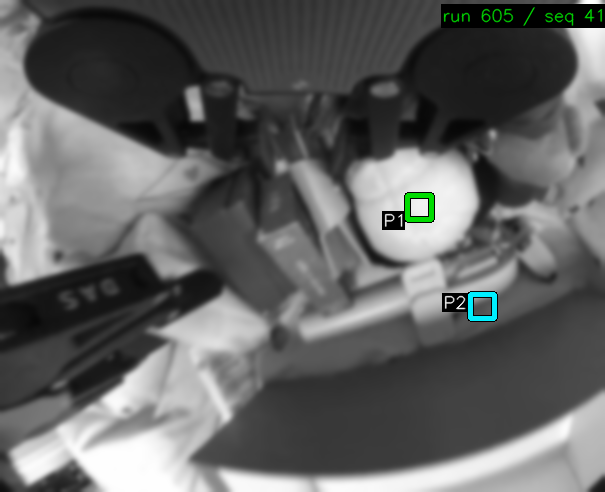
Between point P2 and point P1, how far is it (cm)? 10.3
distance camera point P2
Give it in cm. 17.6
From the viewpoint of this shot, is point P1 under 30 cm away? yep
